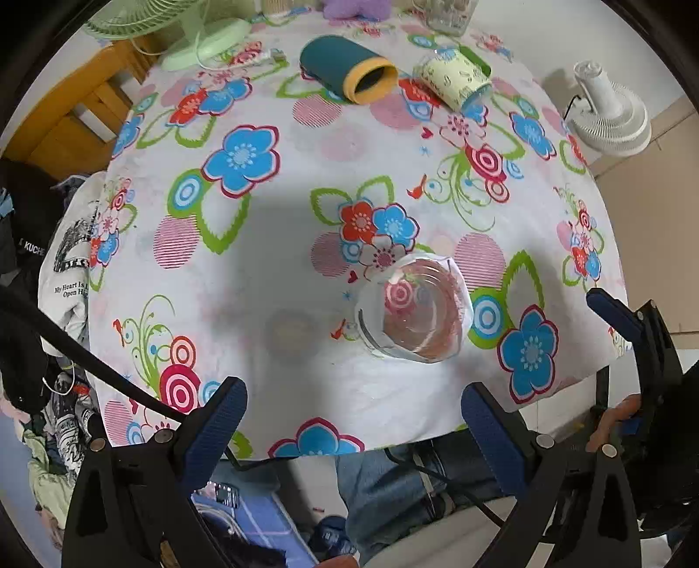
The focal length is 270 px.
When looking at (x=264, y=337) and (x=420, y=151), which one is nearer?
(x=264, y=337)

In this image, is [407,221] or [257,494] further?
[257,494]

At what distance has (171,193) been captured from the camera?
8.65 inches

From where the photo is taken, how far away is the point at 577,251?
0.24m

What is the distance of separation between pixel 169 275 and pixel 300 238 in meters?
0.13

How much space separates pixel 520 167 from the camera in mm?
242

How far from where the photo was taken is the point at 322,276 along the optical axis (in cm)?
21.9

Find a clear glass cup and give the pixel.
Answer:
(413,307)

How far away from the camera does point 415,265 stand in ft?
0.48

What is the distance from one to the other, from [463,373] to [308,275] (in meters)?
0.16

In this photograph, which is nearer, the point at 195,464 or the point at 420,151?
the point at 195,464

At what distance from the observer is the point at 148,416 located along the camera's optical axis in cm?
19.6

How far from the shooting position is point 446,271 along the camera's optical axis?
0.15 m

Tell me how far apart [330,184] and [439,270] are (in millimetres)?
138

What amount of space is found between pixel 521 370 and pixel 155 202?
0.42 m

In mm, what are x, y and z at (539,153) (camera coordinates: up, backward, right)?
(200, -248, 247)

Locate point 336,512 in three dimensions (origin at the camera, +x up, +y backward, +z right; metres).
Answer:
(-0.821, -0.829, -0.064)

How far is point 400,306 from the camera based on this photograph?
14.4 centimetres

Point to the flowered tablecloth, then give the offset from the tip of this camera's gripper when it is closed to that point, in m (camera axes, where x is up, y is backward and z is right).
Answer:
[271,270], offset (0.064, -0.087, -0.068)
